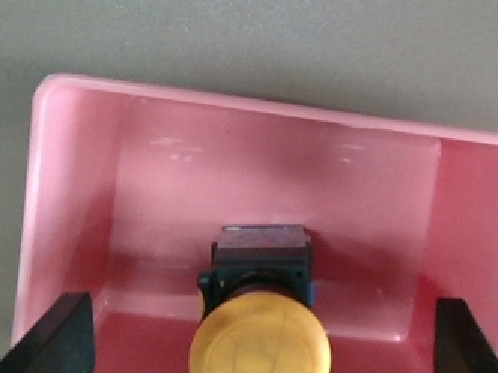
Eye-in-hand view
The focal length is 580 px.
what in-plane offset gets the end effector aligned with the yellow button at (261, 369) in the wrist cam view
Shift 2mm to the left and 12mm down.

